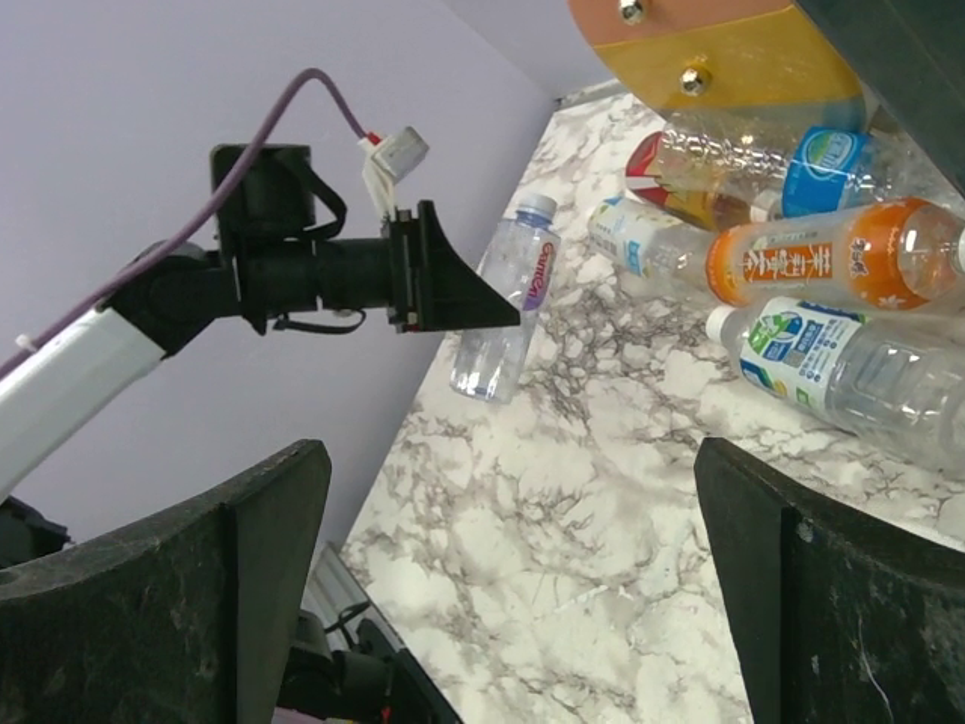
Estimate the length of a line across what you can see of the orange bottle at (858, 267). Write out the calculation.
True size: about 6.1 cm
Opposite edges: (849, 209), (866, 310)
Apparent size = sqrt((866 - 849)^2 + (310 - 209)^2) = 102 px
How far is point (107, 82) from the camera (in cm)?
71.6
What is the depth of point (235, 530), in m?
0.102
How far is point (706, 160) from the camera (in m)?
0.497
